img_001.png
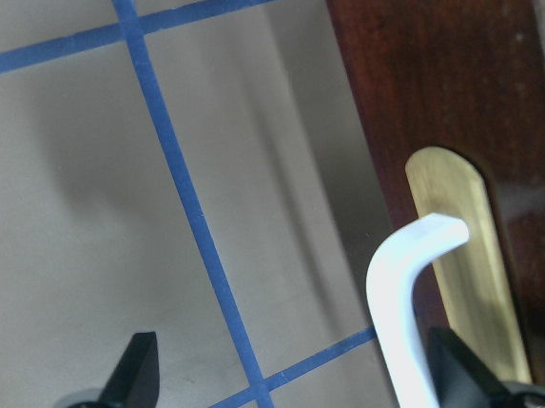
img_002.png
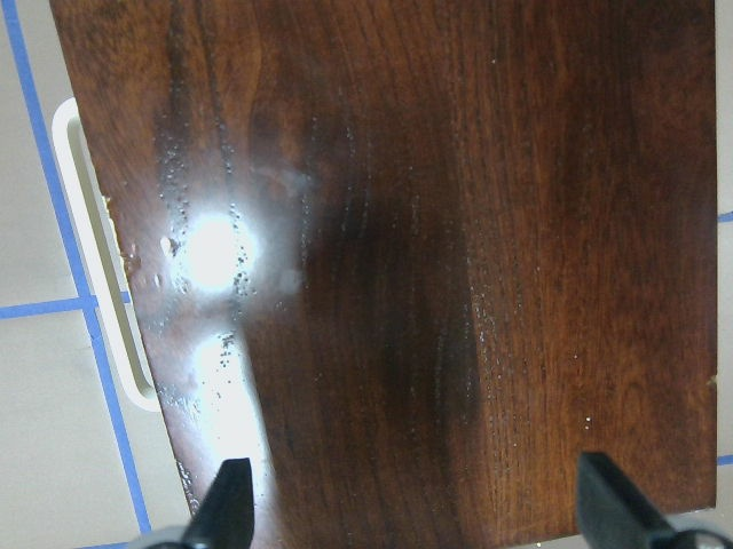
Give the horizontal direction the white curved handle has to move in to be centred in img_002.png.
Right
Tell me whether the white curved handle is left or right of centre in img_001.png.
Right
